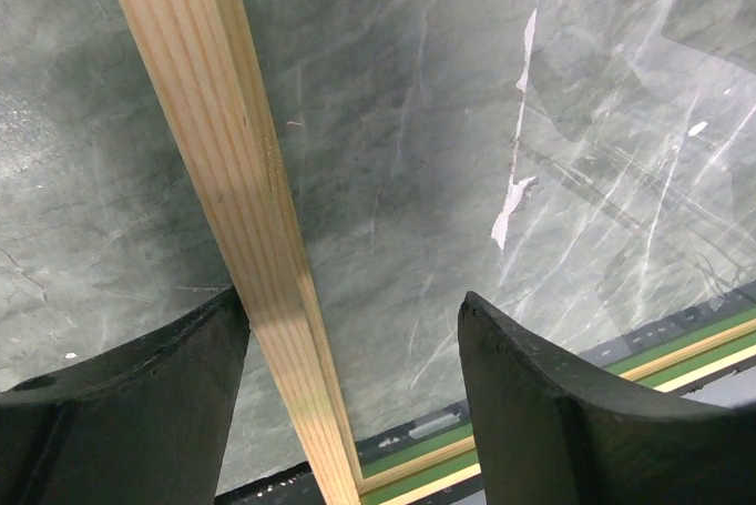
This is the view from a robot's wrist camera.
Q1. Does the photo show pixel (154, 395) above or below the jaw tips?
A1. Below.

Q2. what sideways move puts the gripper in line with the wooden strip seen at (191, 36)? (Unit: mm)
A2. 30 mm left.

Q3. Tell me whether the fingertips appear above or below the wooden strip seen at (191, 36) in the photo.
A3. Below.

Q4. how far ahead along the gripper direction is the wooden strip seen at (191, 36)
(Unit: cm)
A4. 1.0 cm.

